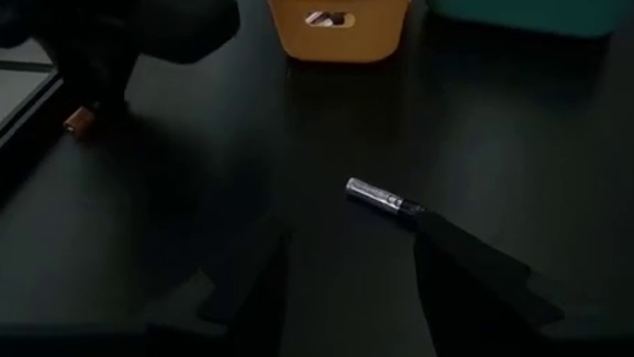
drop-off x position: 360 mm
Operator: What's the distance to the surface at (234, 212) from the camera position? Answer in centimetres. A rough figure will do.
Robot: ~25 cm
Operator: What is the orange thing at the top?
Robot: It is a plastic bin with a handle hole.
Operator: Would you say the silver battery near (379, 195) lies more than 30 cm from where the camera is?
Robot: no
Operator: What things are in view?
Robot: battery, orange bin, teal bin, dark table, gripper
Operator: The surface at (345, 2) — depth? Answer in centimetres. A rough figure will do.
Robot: ~28 cm
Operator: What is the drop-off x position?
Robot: 360 mm
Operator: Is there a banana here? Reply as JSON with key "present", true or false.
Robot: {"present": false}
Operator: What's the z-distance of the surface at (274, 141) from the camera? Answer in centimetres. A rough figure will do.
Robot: ~29 cm
